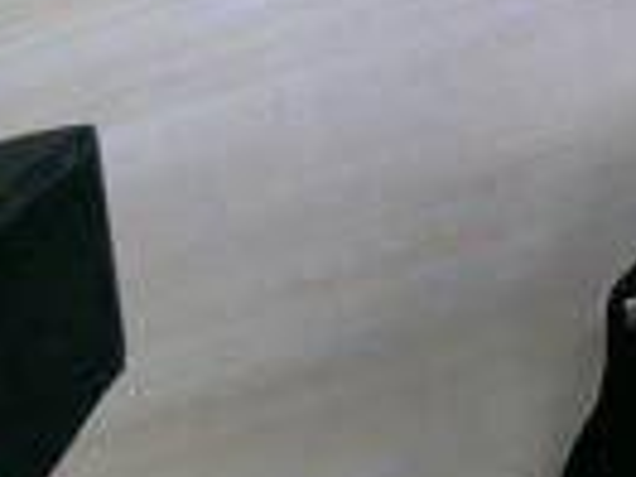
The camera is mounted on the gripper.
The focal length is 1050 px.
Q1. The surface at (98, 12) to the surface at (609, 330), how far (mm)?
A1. Around 107 millimetres

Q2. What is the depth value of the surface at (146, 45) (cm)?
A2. Around 19.5 centimetres

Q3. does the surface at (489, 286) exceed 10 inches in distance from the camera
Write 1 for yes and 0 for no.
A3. 0

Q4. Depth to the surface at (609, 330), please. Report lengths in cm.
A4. Around 16.6 centimetres

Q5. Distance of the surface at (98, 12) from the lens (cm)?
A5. Around 19.8 centimetres

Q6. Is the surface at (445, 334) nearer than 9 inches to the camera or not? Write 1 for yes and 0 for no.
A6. 1

